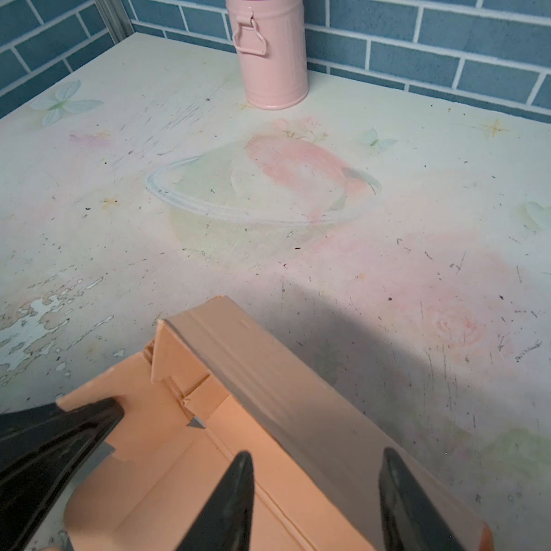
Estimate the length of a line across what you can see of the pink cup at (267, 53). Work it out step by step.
True size ≈ 8.6 cm
Edges: (238, 55), (305, 51)
Apparent size = √((305 − 238)² + (55 − 51)²) = 67 px
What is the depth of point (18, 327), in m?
0.284
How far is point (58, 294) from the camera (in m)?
0.300
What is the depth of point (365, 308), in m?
0.275
